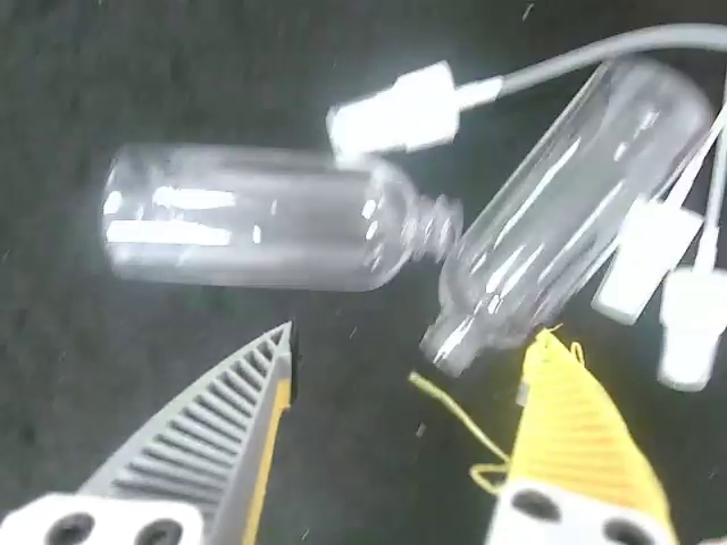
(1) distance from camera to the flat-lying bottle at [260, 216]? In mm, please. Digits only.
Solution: 171
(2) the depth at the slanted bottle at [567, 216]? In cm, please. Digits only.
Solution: 18.8
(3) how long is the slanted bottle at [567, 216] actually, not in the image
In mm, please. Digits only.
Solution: 141
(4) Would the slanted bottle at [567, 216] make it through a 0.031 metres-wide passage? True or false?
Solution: false
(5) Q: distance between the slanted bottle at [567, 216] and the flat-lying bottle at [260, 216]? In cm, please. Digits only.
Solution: 11.0
